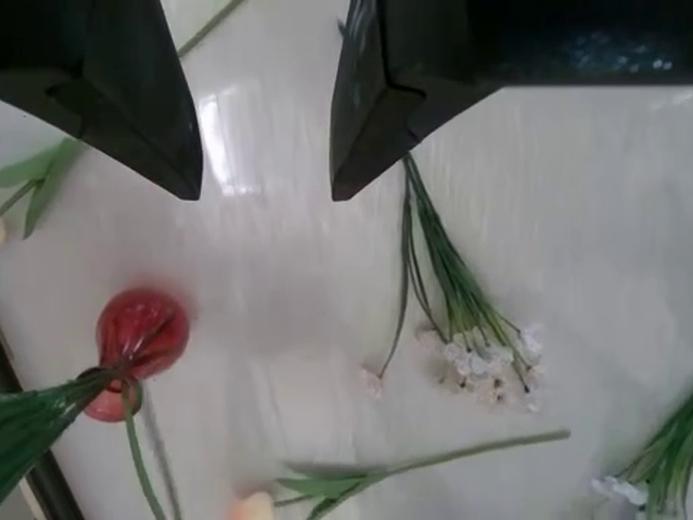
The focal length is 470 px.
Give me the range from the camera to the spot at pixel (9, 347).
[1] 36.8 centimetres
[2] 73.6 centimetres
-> 1
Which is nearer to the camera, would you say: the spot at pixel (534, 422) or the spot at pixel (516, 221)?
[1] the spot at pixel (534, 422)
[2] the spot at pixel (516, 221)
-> 2
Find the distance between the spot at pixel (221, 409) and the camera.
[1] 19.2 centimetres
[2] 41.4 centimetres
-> 2
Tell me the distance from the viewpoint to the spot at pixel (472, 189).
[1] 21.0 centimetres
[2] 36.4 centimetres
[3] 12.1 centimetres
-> 2
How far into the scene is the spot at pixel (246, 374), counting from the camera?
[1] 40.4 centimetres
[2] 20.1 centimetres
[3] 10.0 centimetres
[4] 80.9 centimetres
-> 1
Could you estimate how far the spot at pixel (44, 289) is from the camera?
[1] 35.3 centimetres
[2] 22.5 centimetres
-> 1
